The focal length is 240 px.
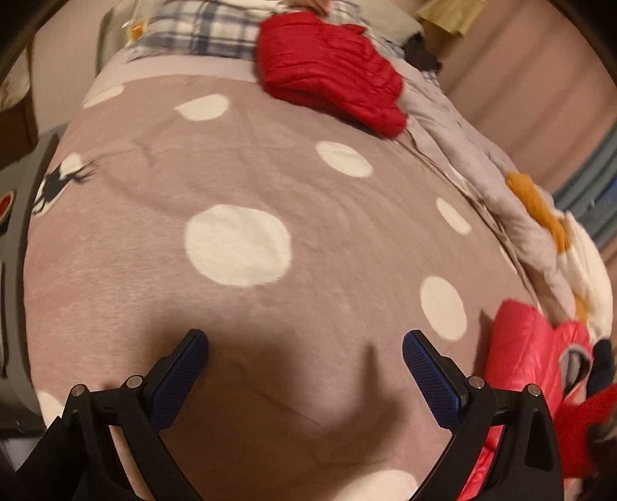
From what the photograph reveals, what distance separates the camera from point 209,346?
104 mm

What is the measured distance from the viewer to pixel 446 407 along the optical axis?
0.204 feet

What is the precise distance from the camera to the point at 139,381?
6.1 cm

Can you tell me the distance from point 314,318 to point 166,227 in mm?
105

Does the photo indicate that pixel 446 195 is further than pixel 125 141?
Yes

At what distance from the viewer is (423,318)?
0.167 metres

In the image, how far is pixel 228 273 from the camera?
0.418 ft

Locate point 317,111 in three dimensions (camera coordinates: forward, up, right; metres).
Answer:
(0.297, 0.227, 0.014)

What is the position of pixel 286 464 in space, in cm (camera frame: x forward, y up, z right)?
(8.5, -9.7, -1.1)

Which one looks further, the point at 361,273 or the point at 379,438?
the point at 361,273

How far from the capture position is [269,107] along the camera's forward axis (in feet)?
0.838

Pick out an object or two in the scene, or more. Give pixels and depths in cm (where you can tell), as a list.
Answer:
- plaid pillows (201,34)
- folded dark red jacket (331,69): 25.5 cm
- grey duvet (481,173): 40.9 cm

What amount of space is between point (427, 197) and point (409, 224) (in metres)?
0.091

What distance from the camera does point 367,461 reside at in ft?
0.317

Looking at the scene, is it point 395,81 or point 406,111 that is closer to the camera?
point 395,81

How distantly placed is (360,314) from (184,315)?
0.104m

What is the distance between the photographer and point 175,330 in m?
0.100

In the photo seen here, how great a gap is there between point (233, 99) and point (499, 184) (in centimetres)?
58.2
